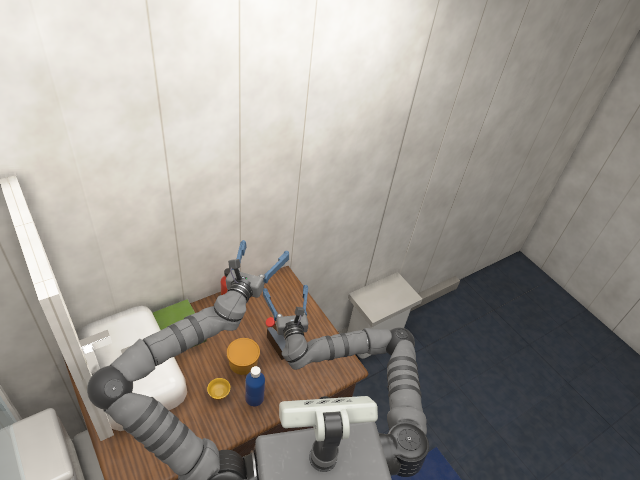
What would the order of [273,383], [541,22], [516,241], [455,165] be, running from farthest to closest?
1. [516,241]
2. [455,165]
3. [541,22]
4. [273,383]

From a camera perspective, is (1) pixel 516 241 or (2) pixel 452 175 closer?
(2) pixel 452 175

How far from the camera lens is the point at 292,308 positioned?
216.3cm

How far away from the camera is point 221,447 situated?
173.0 cm

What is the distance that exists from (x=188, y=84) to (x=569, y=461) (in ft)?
8.573

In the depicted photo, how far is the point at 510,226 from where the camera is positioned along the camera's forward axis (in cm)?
342.3

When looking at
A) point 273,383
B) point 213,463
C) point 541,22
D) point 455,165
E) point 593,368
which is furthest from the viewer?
point 593,368

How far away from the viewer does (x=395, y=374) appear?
5.104ft

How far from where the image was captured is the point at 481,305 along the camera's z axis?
133.94 inches

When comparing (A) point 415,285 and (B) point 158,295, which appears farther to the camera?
(A) point 415,285

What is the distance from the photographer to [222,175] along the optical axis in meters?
1.773

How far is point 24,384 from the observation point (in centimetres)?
191.1

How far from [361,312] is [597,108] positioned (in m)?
1.784

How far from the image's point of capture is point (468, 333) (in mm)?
3231

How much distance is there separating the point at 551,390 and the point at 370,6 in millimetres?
2402

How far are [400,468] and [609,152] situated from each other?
96.25 inches

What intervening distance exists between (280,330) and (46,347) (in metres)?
0.864

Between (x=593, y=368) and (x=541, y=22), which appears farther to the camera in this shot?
(x=593, y=368)

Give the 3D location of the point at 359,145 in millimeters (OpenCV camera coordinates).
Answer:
(155, -372, 2060)

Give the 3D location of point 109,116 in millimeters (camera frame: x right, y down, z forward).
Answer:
(-569, -334, 1414)

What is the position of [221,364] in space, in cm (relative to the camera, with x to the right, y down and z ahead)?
(-36.6, 46.3, 194.6)

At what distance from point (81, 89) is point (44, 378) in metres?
1.170

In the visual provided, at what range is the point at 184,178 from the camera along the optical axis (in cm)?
169.2
